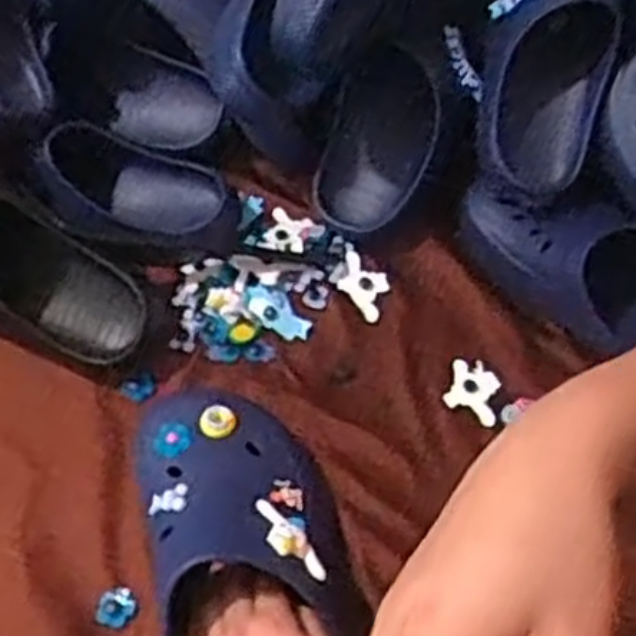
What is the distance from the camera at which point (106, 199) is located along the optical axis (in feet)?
2.73

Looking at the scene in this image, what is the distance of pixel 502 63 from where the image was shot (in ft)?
2.53

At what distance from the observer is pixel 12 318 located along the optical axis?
77.9cm

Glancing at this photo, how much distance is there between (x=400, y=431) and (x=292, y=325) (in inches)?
5.04

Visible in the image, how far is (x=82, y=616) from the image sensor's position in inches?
27.37

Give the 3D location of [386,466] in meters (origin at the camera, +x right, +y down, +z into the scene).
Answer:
(0.051, 0.110, 0.744)

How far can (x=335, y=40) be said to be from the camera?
76.3cm

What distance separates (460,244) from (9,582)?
427mm

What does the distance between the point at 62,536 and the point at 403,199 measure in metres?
0.37

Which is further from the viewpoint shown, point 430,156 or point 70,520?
point 430,156

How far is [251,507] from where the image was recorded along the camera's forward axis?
658 millimetres

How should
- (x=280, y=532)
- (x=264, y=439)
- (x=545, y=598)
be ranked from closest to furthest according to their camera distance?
(x=545, y=598) < (x=280, y=532) < (x=264, y=439)

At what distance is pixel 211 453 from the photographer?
0.69m

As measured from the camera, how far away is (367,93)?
31.13 inches

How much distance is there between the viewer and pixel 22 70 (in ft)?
2.80

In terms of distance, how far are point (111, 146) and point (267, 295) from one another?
183mm

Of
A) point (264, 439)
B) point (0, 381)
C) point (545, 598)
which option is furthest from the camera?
point (0, 381)

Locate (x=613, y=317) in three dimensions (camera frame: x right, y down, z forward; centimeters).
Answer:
(23.5, -0.1, 78.4)

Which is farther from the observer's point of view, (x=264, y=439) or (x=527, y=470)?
(x=264, y=439)

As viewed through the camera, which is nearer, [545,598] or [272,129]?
[545,598]

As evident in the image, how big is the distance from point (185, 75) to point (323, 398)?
318 mm

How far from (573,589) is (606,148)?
500 mm

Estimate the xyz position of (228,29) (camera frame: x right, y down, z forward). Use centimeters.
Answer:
(-7.7, -24.7, 84.2)
